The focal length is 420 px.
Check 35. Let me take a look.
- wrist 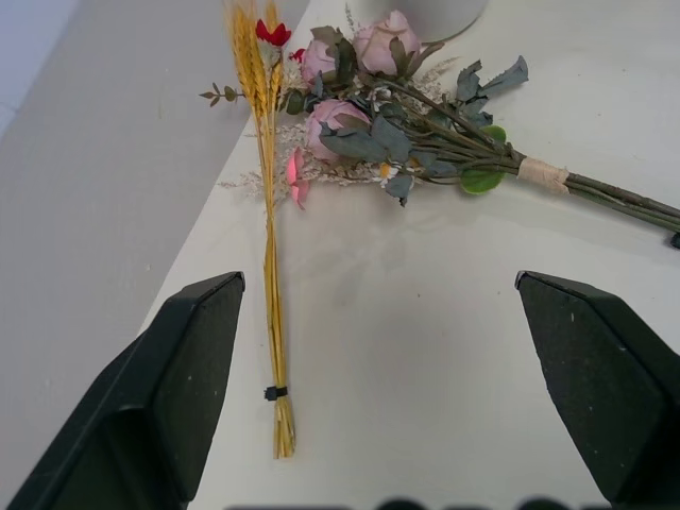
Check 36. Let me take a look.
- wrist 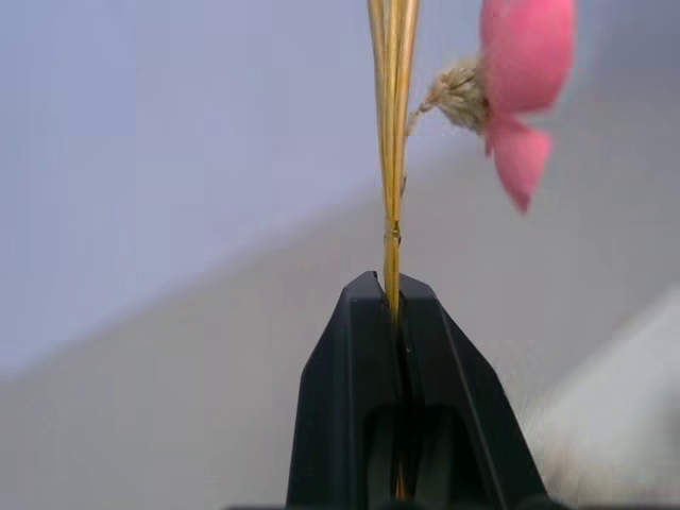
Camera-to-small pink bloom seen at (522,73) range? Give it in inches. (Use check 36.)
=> Maybe 3.5 inches.
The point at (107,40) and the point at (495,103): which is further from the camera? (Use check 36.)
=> That would be the point at (107,40).
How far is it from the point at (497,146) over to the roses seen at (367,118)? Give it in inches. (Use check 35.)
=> Around 3.0 inches, point to point.
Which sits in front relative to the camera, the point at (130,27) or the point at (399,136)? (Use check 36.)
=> The point at (399,136) is closest.
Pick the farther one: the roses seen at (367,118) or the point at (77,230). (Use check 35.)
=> I'd go with the point at (77,230).
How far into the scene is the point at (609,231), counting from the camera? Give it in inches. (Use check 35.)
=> Roughly 8.5 inches from the viewpoint.
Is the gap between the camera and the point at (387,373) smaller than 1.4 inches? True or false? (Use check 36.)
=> false
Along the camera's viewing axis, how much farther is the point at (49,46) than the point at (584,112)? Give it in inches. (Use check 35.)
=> 11.9 inches, approximately.
